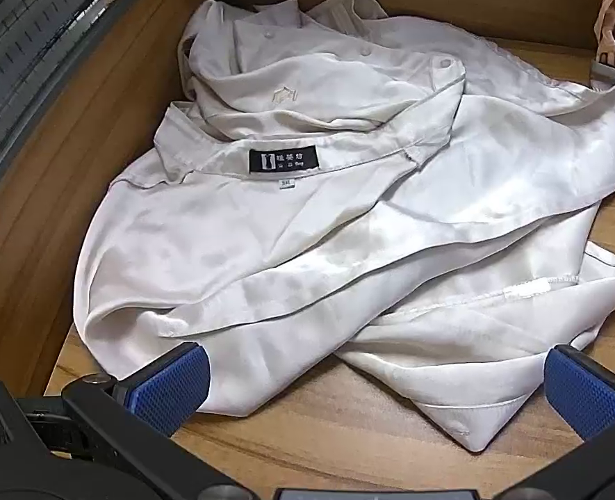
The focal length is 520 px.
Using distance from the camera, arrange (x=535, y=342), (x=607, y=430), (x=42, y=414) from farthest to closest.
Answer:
(x=535, y=342) → (x=42, y=414) → (x=607, y=430)

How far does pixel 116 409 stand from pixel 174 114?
0.38 meters

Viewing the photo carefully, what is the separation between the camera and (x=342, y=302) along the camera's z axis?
0.33 metres

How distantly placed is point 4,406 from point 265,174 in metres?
0.32

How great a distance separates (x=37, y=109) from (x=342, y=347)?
0.924 ft

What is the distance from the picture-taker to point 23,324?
373 mm

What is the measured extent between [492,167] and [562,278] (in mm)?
98

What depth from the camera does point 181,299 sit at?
13.69 inches

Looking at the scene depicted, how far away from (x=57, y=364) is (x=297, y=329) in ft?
0.73

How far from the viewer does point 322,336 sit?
0.33 m

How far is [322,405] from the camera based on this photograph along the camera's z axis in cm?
33.1

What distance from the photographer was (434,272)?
0.33 m

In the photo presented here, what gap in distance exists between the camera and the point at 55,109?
362 mm

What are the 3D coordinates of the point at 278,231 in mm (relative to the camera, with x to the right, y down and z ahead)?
(-21, -13, 367)

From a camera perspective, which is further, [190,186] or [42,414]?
[190,186]

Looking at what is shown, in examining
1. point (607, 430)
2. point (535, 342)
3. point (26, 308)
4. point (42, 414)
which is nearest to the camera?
point (607, 430)

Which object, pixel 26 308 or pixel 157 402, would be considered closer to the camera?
pixel 157 402

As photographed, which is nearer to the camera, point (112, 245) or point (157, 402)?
point (157, 402)

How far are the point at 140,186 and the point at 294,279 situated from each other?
0.16 m

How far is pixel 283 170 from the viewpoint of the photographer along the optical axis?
15.14 inches

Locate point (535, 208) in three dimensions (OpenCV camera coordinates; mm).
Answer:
(152, -27, 328)

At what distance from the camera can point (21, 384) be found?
1.224 feet

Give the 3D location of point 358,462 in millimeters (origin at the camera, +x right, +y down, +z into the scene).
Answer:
(29, 132, 305)
